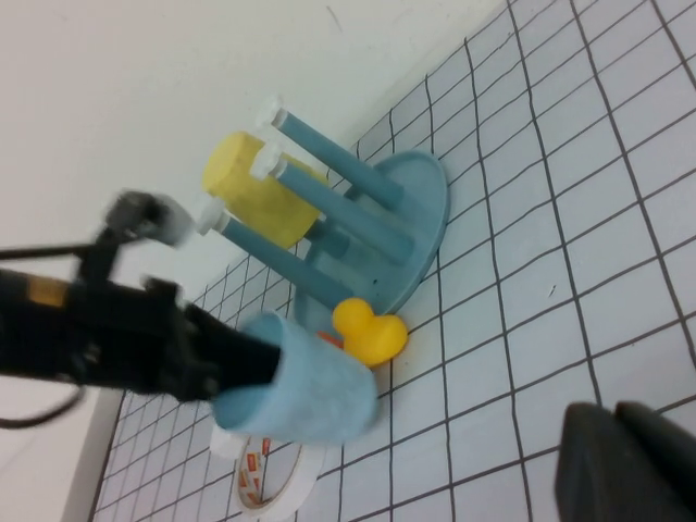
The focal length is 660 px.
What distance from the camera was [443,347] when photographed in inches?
15.42

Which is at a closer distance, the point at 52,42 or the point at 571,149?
the point at 571,149

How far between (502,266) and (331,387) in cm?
12.3

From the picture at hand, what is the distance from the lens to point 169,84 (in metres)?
0.57

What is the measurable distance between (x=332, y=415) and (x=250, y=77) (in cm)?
32.7

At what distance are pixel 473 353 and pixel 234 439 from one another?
0.674 ft

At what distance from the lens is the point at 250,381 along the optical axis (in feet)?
1.14

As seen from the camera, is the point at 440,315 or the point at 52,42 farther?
the point at 52,42

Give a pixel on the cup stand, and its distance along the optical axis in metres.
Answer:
(419,212), 0.469 metres

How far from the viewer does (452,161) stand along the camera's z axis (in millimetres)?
476

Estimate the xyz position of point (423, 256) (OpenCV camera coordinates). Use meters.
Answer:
(0.057, -0.009, 0.442)

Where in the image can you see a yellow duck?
(371,332)

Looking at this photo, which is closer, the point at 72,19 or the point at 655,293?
the point at 655,293

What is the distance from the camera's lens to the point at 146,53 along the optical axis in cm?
54.9

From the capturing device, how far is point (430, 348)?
400 millimetres

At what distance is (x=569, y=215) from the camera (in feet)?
1.20

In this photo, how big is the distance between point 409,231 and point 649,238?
17.9cm

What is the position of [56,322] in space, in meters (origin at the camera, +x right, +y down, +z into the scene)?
(-0.132, 0.025, 0.308)

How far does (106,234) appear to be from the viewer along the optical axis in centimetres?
33.2
